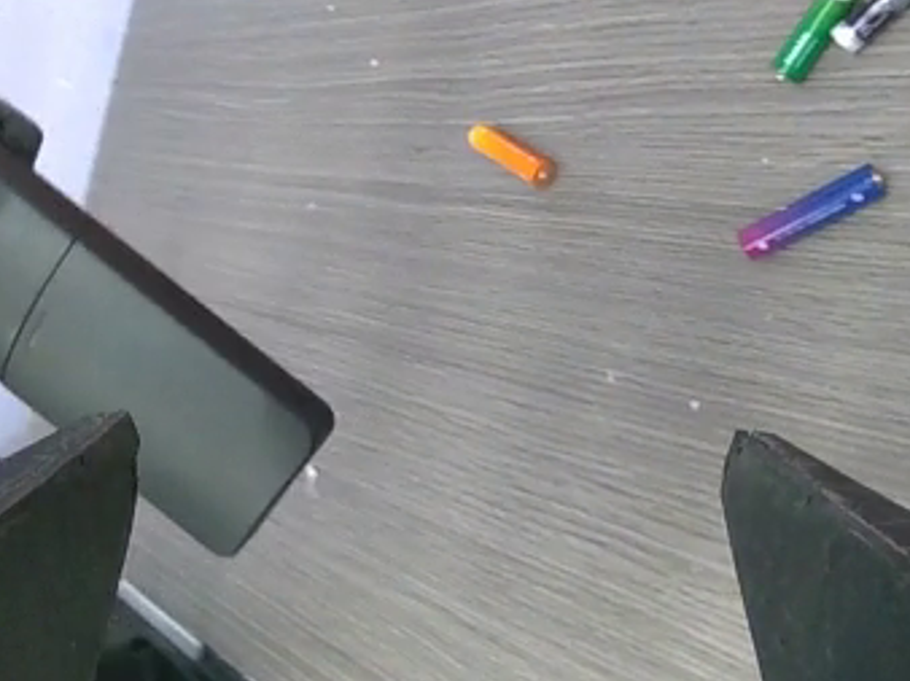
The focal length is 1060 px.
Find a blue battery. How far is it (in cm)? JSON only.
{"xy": [857, 189], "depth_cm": 28.8}
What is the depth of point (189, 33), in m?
0.63
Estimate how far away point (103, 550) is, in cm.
14.0
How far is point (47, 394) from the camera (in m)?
0.19
